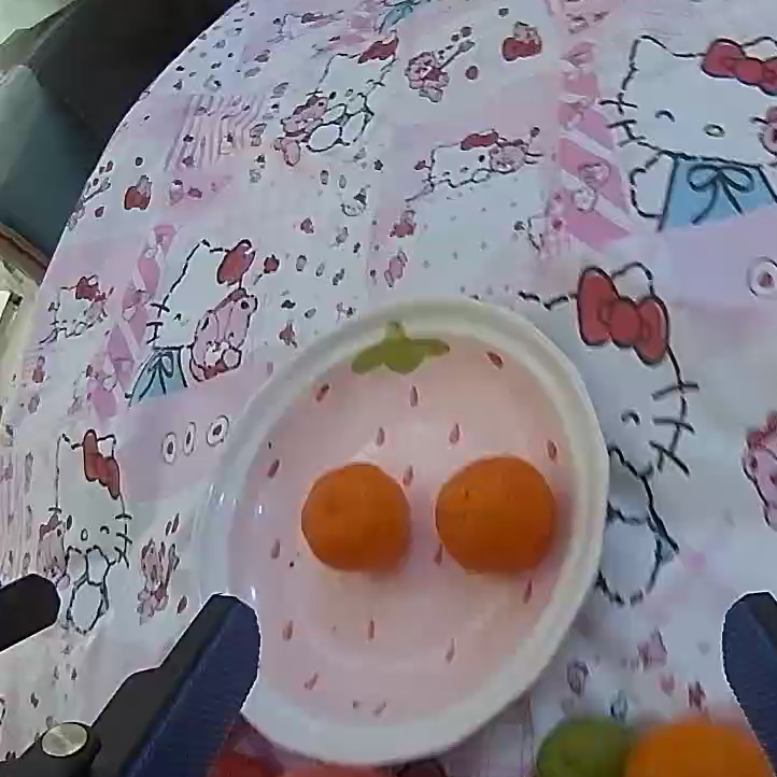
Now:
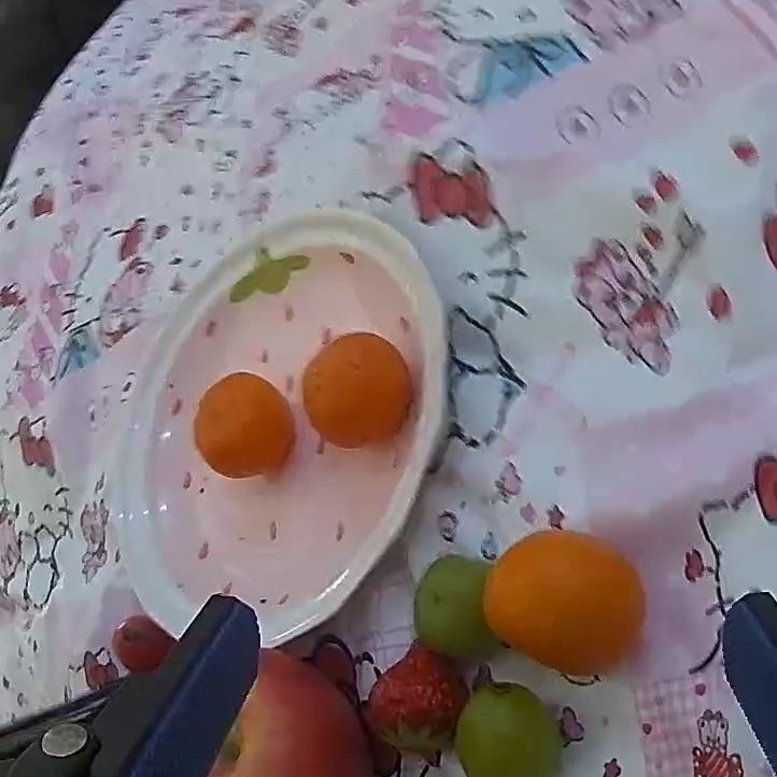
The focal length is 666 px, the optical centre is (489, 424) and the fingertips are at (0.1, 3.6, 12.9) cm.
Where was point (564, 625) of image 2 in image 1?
out of view
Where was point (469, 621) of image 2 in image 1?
out of view
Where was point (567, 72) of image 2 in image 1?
[758, 213]
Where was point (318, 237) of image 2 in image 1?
[462, 327]
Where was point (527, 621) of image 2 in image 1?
out of view
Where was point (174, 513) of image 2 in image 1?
[259, 585]
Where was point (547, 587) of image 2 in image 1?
[684, 770]
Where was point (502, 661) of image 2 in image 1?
out of view
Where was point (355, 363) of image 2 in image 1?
[503, 490]
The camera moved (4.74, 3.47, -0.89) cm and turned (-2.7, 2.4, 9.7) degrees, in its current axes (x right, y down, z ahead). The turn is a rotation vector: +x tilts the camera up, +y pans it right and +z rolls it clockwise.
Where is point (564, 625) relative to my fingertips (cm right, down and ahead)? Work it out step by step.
In image 1: out of view, so can't triangulate
Depth ≈ 16.2 cm
Right of the camera ≈ 1.9 cm
Down from the camera ≈ 5.1 cm
From the fingertips = (right, down, depth) - fingertips = (1.9, 5.1, 16.2) - (0.1, 3.6, 12.9) = (1.8, 1.5, 3.3) cm
Is that point where the fingertips would close? no
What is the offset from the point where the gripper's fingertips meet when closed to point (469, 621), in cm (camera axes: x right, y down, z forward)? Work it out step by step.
In image 1: out of view, so can't triangulate
Depth ≈ 18.8 cm
Right of the camera ≈ -0.6 cm
Down from the camera ≈ 5.8 cm
From the fingertips = (right, down, depth) - fingertips = (-0.6, 5.8, 18.8) - (0.1, 3.6, 12.9) = (-0.7, 2.2, 5.9) cm
Is that point where the fingertips would close? no
